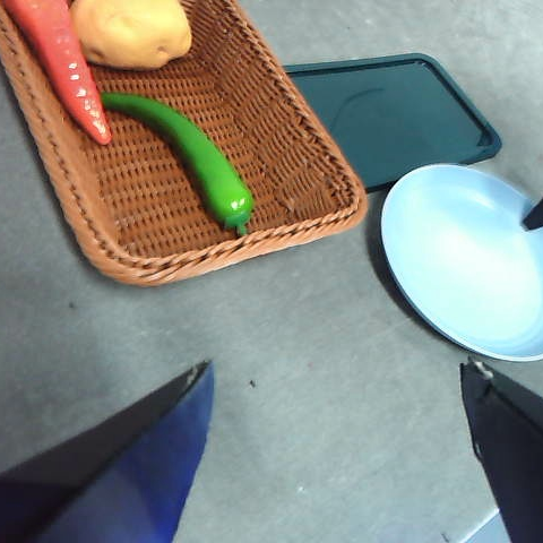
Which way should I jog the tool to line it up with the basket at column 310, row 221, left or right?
Left.
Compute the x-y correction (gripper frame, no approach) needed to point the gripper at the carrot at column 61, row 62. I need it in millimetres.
191 mm to the left, 83 mm up.
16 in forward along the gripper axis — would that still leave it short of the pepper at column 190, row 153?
No.
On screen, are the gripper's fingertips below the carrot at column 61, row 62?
Yes.
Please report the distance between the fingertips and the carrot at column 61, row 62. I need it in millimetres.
339 mm.
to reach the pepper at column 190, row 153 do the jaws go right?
No.
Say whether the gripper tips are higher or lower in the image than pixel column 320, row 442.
Higher.
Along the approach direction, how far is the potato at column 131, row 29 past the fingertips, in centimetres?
31.0 cm.
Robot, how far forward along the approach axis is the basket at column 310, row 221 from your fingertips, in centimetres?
21.9 cm.
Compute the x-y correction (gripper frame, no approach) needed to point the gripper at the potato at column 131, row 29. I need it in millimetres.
156 mm to the left, 106 mm up.
